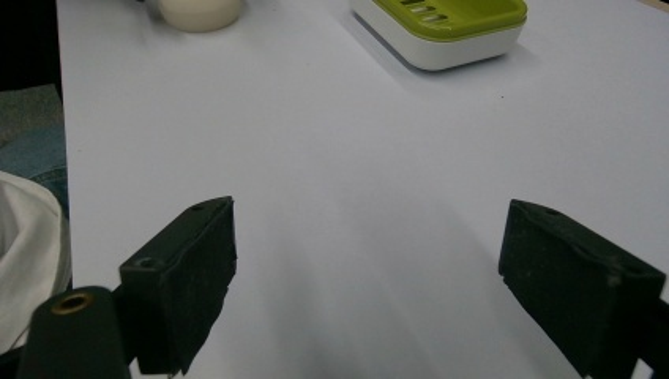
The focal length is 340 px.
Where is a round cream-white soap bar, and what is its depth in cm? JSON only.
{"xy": [198, 16], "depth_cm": 28.2}
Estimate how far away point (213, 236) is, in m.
0.080
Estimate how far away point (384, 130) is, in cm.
21.0
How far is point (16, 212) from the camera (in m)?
0.187
